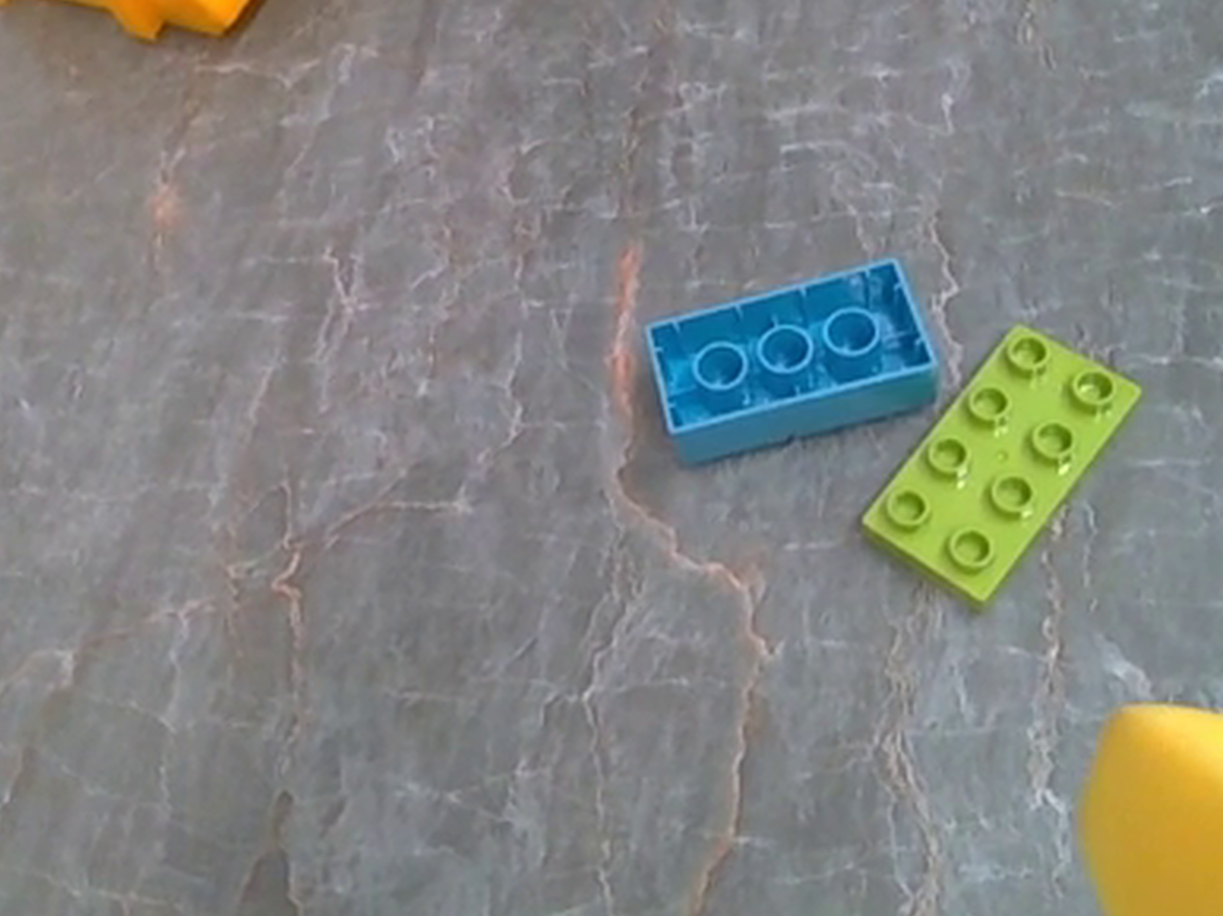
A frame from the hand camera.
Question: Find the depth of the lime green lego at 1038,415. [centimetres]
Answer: 28.5 centimetres.

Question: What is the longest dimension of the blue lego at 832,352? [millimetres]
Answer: 64 millimetres.

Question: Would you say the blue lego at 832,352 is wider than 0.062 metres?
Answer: No.

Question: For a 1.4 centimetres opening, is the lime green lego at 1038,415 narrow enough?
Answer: No.

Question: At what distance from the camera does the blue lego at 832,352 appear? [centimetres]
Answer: 29.6 centimetres.

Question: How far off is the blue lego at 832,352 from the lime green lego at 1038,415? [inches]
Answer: 1.9 inches.

